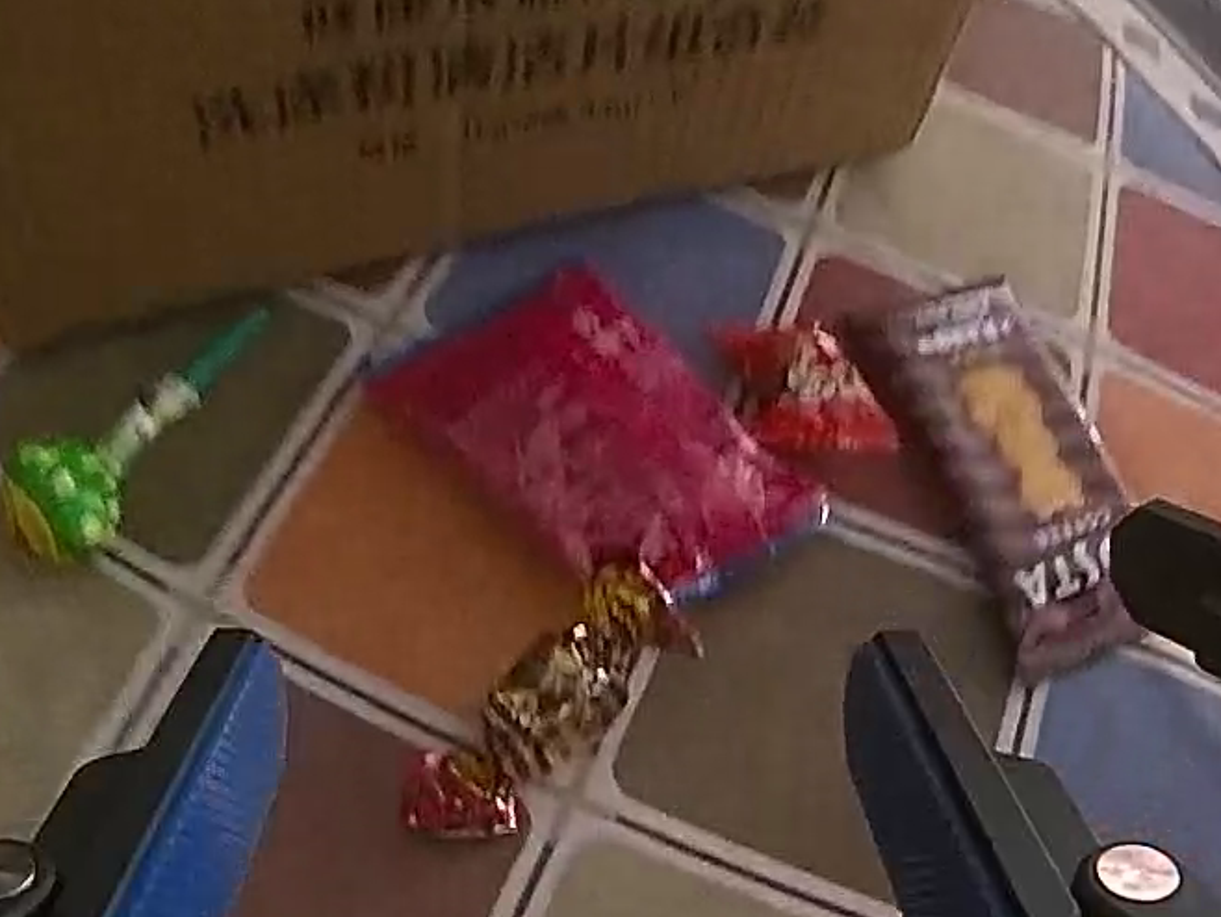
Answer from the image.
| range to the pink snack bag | 8.7 inches |
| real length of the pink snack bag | 3.0 inches |
